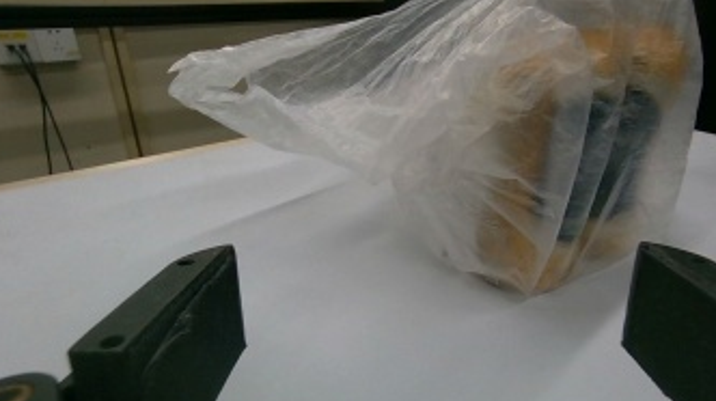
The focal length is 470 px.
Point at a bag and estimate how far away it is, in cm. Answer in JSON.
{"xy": [490, 130], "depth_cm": 21.0}
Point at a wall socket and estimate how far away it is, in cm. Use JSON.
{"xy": [33, 46], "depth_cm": 113.2}
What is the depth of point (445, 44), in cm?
24.6
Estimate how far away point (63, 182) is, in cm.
37.8
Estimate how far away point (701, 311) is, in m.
0.077
